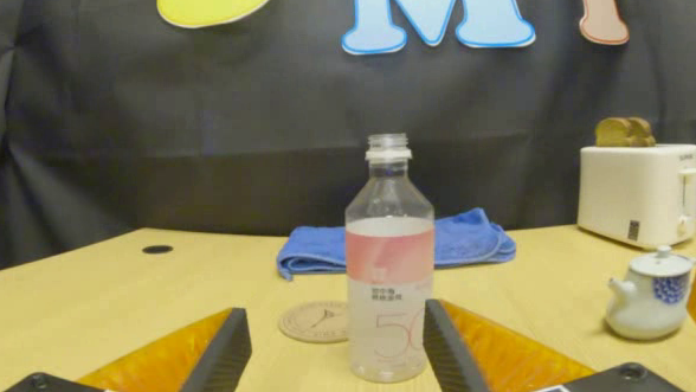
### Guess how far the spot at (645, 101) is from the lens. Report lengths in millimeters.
Approximately 626 mm.

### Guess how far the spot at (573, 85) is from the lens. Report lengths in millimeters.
Approximately 636 mm.

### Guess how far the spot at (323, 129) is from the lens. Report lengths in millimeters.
Approximately 676 mm.

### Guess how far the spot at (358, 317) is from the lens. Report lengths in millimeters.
Approximately 255 mm.

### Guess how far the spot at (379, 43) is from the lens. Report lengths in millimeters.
Approximately 637 mm.

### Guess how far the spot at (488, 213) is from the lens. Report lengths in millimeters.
Approximately 694 mm.

